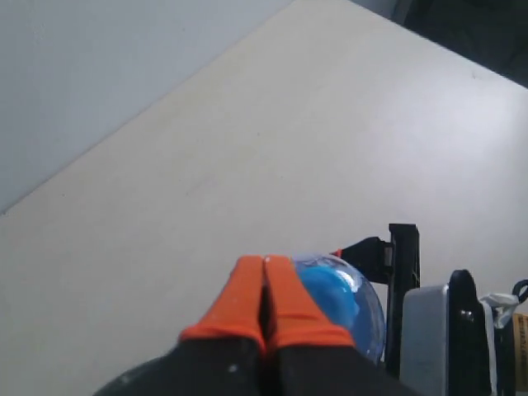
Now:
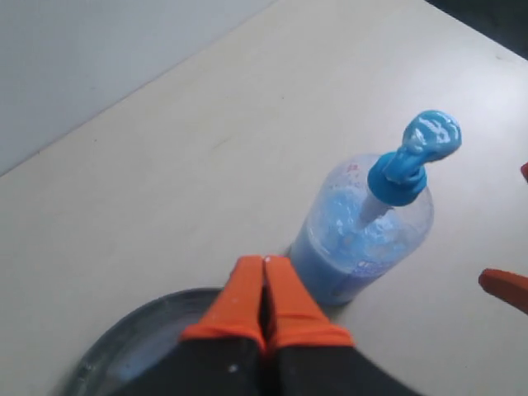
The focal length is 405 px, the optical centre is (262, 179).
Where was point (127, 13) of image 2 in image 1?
[84, 49]
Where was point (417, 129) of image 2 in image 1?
moved
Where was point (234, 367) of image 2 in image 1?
on the gripper
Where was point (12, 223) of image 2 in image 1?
out of view
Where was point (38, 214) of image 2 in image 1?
out of view
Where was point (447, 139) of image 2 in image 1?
moved
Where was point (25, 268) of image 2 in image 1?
out of view
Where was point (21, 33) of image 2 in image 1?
out of view
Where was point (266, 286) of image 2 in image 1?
on the gripper
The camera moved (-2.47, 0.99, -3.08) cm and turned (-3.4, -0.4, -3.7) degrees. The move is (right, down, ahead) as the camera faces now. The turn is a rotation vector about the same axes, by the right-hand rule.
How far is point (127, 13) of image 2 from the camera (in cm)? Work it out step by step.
Same point in image 1: (84, 49)
Lens distortion: small
With the camera's turn undone = (84, 49) rotated by (3.4, 0.4, 3.7) degrees = (93, 11)
Parallax in x = 93 − 127 = -34 px
Pixels from centre = 93 − 262 = -169 px
Depth = (focal length × move right − pixels from centre × move ahead) ÷ parallax = (405 × (-2.47) − (-169) × (-3.08)) ÷ (-34) = (-1000.35 − 520.52) ÷ (-34) = -1520.87 ÷ (-34) = 44.7 cm
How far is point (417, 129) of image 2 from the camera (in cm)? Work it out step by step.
Same point in image 1: it moved, so can't triangulate
Depth ≈ 19.5 cm
